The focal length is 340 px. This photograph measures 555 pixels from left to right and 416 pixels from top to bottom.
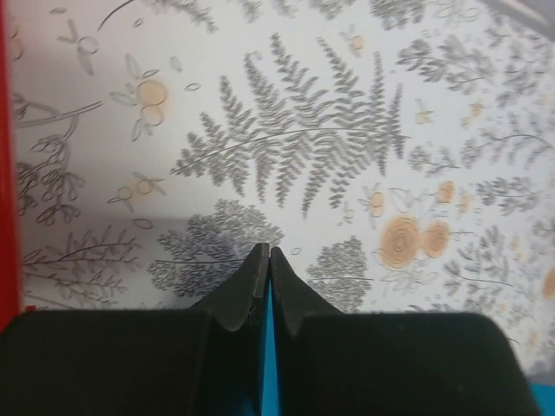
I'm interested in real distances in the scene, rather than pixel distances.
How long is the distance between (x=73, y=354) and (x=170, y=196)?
141mm

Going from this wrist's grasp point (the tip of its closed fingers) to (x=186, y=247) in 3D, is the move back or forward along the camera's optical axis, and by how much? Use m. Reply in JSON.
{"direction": "forward", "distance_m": 0.025}

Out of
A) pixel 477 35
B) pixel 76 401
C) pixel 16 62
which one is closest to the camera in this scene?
pixel 76 401

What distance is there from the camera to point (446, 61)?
0.781ft

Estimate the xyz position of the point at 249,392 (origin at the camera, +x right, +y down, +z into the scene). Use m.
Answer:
(-0.004, 0.035, 0.066)

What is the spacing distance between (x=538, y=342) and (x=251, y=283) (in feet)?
1.480

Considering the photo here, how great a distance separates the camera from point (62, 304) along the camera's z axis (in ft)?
0.498

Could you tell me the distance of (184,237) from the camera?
17.3 centimetres

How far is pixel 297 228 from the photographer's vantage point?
205 millimetres

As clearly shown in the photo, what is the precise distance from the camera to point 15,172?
0.446 ft

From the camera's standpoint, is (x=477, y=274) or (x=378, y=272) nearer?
(x=378, y=272)

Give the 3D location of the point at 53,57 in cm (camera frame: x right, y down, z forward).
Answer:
(-8.7, -6.2, 13.5)

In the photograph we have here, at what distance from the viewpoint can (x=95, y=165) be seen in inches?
5.87

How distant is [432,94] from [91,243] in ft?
0.766

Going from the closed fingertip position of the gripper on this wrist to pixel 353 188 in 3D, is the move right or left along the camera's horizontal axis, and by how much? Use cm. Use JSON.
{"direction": "right", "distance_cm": 5.5}

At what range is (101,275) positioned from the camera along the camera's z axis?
6.22 inches

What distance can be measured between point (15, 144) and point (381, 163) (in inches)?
7.85

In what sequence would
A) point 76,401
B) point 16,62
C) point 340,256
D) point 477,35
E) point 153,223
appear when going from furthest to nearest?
1. point 477,35
2. point 340,256
3. point 153,223
4. point 16,62
5. point 76,401

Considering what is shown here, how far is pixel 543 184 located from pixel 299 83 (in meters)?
0.293

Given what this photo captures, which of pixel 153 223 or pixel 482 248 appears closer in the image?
pixel 153 223

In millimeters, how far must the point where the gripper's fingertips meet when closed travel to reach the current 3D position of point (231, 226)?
41

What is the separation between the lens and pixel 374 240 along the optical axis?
0.236m

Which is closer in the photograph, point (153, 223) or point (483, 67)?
point (153, 223)

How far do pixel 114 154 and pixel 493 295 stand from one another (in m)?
0.351

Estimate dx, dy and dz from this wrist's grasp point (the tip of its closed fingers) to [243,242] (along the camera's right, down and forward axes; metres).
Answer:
(-0.014, -0.001, 0.040)

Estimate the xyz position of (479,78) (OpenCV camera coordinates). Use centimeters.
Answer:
(16.0, -10.2, 25.8)

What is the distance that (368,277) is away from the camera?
24.0cm
